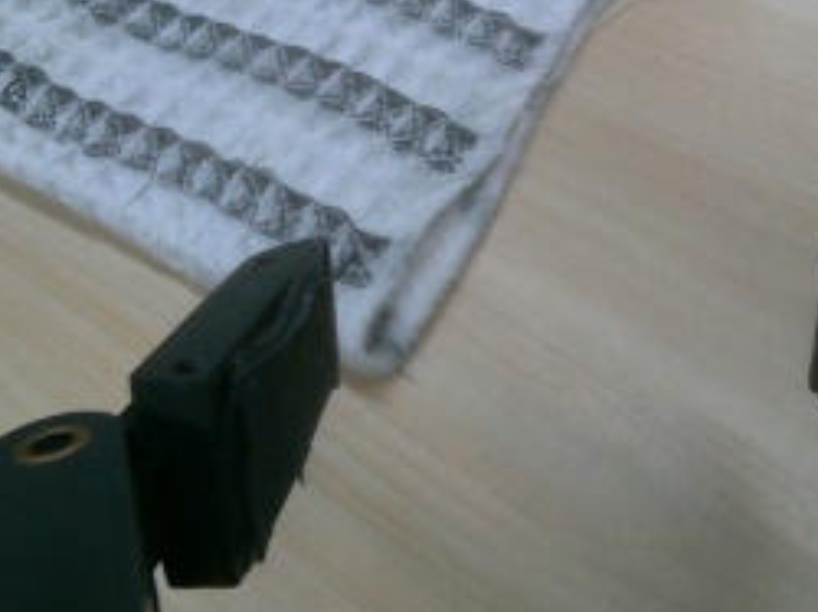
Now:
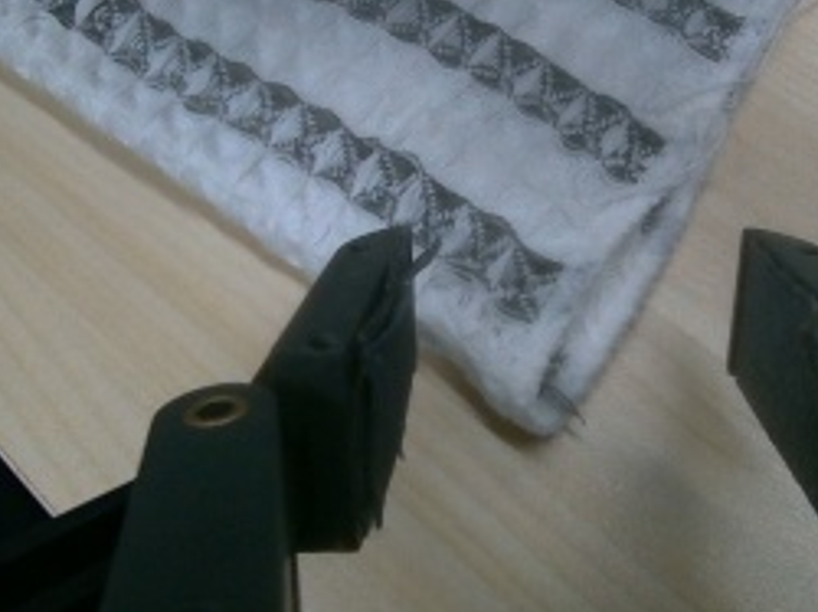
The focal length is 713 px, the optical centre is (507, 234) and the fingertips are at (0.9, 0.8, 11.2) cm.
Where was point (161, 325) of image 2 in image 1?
[67, 328]
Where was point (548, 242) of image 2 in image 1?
[378, 224]
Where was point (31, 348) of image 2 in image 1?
out of view
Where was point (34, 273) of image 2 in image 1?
out of view
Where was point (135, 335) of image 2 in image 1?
[46, 338]
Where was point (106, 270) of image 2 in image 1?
[20, 289]
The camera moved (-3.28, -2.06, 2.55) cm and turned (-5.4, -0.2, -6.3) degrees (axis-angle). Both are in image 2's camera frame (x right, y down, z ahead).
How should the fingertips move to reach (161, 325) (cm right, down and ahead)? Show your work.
Match in image 1: (67, 328)
Lens distortion: small
With the camera's turn undone = (67, 328) rotated by (5.4, 0.2, 6.3) degrees = (69, 212)
Disparity in y = 212 - 325 = -113 px
Pixels from centre = 212 - 234 = -22 px
Depth = (focal length * move down - pixels from centre * move ahead) / disparity = (713 * (-2.06) - (-22) * 2.55) / (-113) = (-1468.78 - (-56.1)) / (-113) = -1412.68 / (-113) = 12.5 cm
Right of the camera = (x - centre x) * depth / focal length = (161 - 507) * 12.5 / 713 = -6.1 cm
Down from the camera = (y - centre y) * depth / focal length = (325 - 234) * 12.5 / 713 = 1.6 cm
Offset = (right, down, depth) - fingertips = (-6.1, 1.6, 12.5) - (0.9, 0.8, 11.2) = (-7.0, 0.8, 1.3) cm
Between the fingers? no
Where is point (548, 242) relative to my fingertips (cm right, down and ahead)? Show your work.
Match in image 1: (378, 224)
Lens distortion: small
With the camera's turn undone = (378, 224) rotated by (5.4, 0.2, 6.3) degrees = (385, 143)
Disparity in x = 385 - 548 = -163 px
Pixels from centre = 385 - 507 = -122 px
Depth = (focal length * move right - pixels from centre * move ahead) / disparity = (713 * (-3.28) - (-122) * 2.55) / (-163) = (-2338.64 - (-311.1)) / (-163) = -2027.54 / (-163) = 12.4 cm
Right of the camera = (x - centre x) * depth / focal length = (548 - 507) * 12.4 / 713 = 0.7 cm
Down from the camera = (y - centre y) * depth / focal length = (242 - 234) * 12.4 / 713 = 0.1 cm
Offset = (right, down, depth) - fingertips = (0.7, 0.1, 12.4) - (0.9, 0.8, 11.2) = (-0.2, -0.7, 1.2) cm
Between the fingers? maybe
